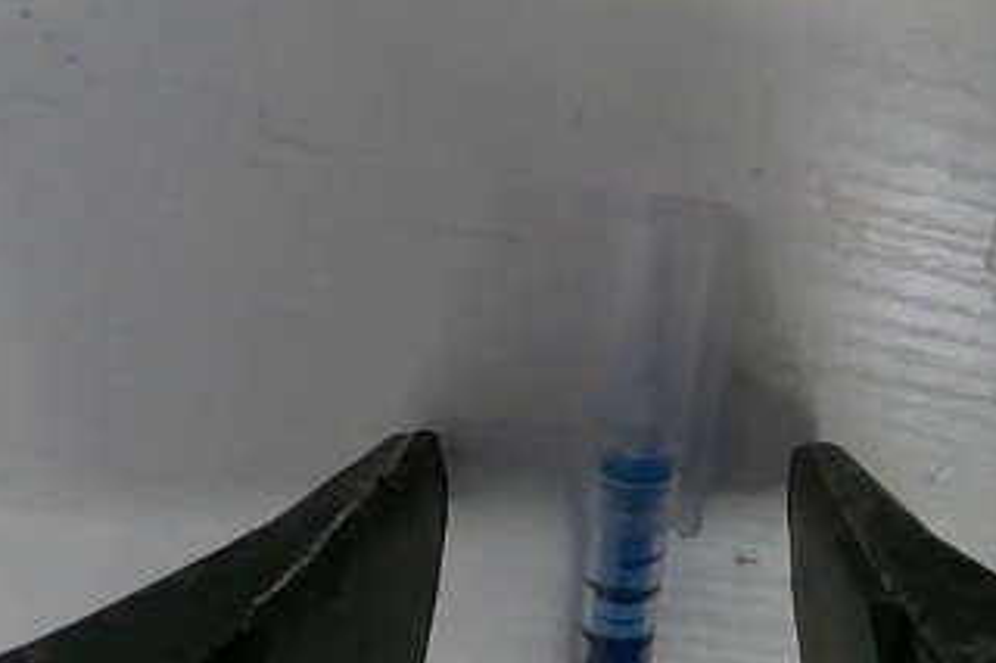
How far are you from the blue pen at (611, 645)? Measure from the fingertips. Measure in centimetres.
around 2.5 centimetres

